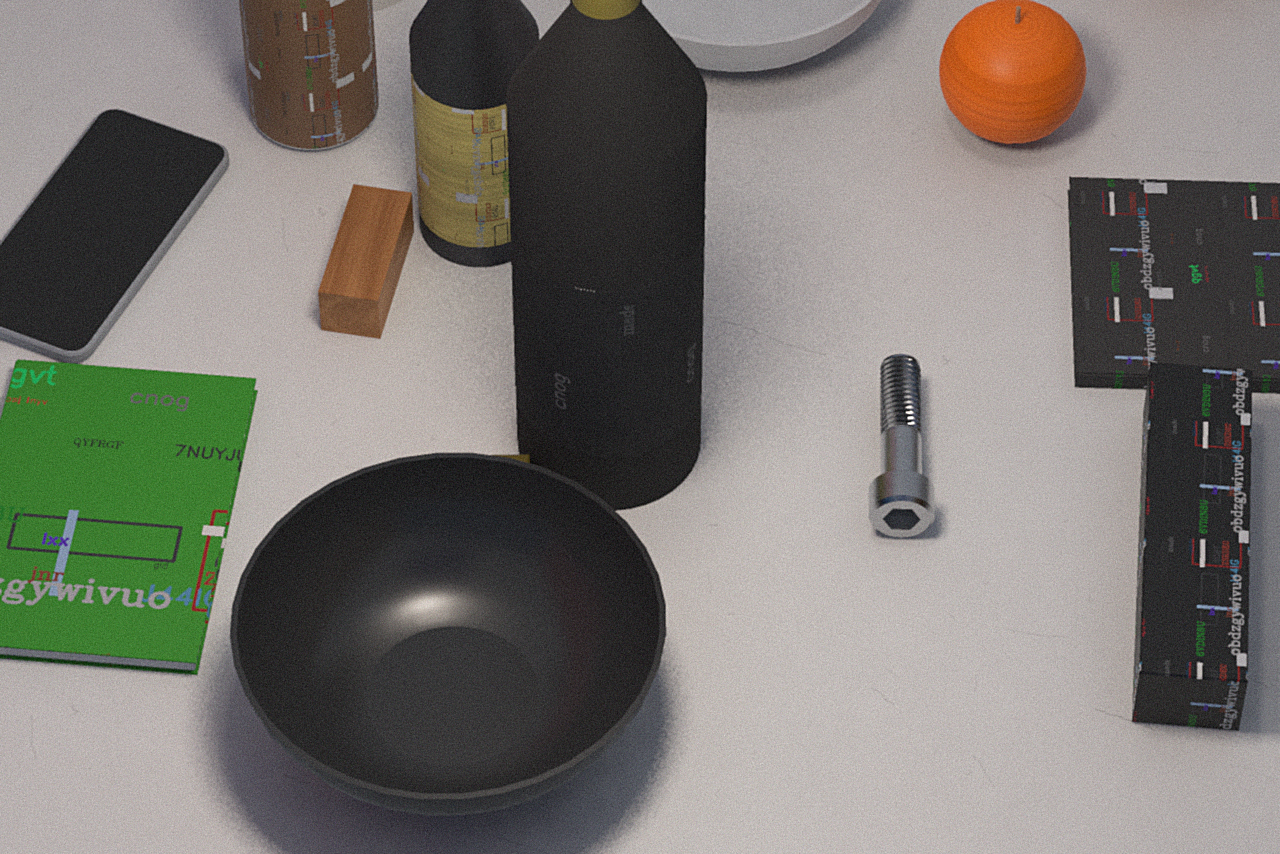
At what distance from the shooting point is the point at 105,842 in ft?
6.160

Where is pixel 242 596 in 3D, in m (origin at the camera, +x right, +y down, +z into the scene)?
(-0.178, 0.076, 1.892)

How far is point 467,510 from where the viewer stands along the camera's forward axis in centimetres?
195.6

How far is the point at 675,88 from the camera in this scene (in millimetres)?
1824

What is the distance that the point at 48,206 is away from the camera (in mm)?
2114

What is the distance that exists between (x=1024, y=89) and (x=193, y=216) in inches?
16.52

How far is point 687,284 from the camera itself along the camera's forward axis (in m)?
1.904

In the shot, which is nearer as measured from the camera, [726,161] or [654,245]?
[654,245]

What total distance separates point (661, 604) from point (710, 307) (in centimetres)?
23.9

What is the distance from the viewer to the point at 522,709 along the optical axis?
75.57 inches

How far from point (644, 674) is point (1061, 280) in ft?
1.136

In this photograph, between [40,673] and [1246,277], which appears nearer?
[40,673]

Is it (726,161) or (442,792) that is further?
(726,161)

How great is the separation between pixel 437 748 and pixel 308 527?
11.9 cm

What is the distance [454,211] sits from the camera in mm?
2070

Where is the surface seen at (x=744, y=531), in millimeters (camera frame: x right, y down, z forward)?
(49, 49, 1991)

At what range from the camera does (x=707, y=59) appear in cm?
213.7

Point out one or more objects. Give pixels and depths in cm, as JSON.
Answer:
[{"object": "box", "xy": [1193, 548], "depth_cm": 193.7}, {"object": "book", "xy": [116, 511], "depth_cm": 198.6}]
